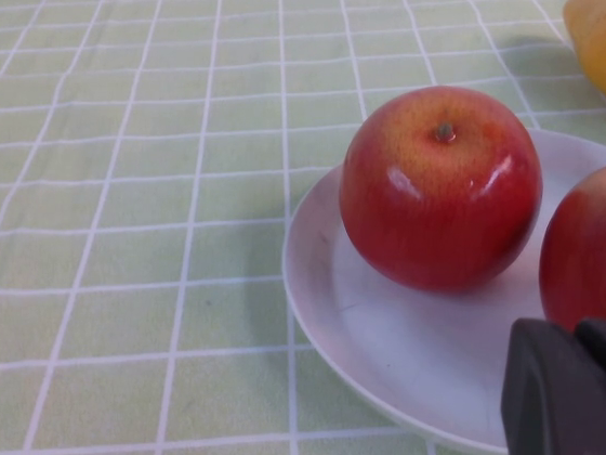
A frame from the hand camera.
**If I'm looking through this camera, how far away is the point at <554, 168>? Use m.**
0.331 meters.

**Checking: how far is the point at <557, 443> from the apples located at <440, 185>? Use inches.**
6.5 inches.

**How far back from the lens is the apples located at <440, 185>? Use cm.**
23.1 centimeters.

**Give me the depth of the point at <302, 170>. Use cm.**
35.6 centimeters.

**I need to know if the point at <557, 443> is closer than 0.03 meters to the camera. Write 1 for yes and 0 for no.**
0

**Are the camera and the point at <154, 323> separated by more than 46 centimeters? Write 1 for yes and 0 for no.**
0

